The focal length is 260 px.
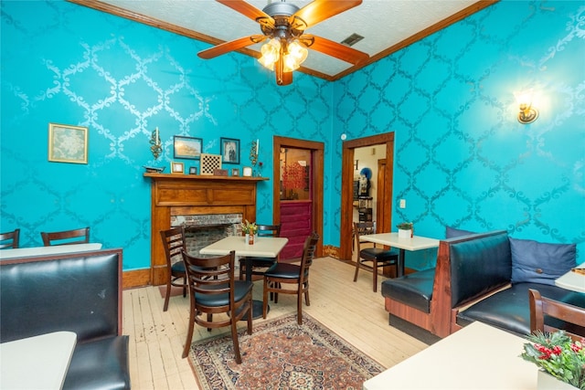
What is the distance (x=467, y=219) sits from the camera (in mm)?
3316

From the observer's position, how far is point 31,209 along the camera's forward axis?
121 inches

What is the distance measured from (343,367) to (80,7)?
4.87 meters

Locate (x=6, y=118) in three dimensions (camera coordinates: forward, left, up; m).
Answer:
(2.95, 3.18, 0.85)

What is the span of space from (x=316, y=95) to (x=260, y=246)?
3.50 meters

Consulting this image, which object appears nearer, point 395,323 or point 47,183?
point 395,323

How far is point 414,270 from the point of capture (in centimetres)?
395

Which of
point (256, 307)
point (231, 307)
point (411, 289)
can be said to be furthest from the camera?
point (256, 307)

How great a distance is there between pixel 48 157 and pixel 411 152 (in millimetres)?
4753

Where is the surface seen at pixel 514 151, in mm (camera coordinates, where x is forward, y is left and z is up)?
(2918, -2441, 483)

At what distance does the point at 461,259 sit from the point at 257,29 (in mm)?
3844

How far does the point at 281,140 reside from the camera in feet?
15.7

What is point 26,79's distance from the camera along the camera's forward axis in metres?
3.02

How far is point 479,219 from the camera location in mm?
3209

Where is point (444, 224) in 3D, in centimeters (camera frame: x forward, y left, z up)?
(356, -204, -39)

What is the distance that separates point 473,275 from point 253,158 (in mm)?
3369

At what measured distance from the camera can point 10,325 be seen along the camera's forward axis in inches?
56.6

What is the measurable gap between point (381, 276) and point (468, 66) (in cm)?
316

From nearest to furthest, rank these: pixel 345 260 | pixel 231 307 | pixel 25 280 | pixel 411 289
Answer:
1. pixel 25 280
2. pixel 231 307
3. pixel 411 289
4. pixel 345 260

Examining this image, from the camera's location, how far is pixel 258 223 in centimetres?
461

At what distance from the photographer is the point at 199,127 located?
4051mm

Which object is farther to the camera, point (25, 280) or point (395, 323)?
point (395, 323)

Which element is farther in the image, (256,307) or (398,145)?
(398,145)
